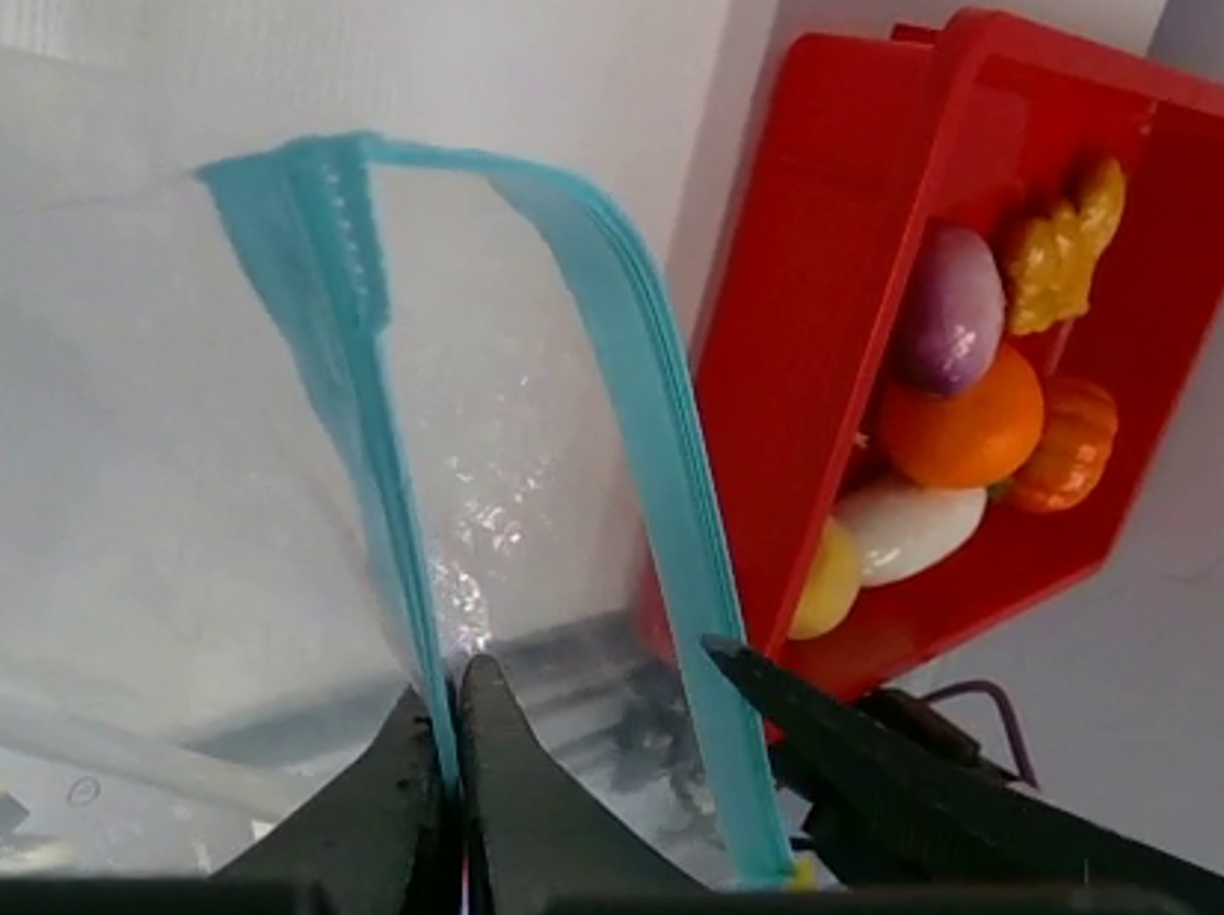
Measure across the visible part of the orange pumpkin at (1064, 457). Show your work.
Actual span: about 7.8 cm
Opposite edges: (1043, 512), (1093, 385)
Span in pixels = sqrt((1093 - 1043)^2 + (512 - 385)^2) = 136 px
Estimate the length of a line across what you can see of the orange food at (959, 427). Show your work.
Actual span: about 7.4 cm
Opposite edges: (888, 453), (1042, 399)
Span in pixels = sqrt((1042 - 888)^2 + (453 - 399)^2) = 163 px
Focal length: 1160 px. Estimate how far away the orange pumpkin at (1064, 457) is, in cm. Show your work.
Depth = focal length * actual span / span in pixels = 1160 * 7.8 / 136 = 66.5 cm
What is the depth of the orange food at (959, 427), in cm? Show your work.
Depth = focal length * actual span / span in pixels = 1160 * 7.4 / 163 = 52.7 cm
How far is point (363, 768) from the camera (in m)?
0.105
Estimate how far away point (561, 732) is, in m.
0.524
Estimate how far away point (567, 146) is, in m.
0.374
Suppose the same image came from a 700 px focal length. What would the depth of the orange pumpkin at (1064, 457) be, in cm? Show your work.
Depth = focal length * actual span / span in pixels = 700 * 7.8 / 136 = 40.1 cm
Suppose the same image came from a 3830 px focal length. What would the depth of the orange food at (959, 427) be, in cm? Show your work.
Depth = focal length * actual span / span in pixels = 3830 * 7.4 / 163 = 173.9 cm
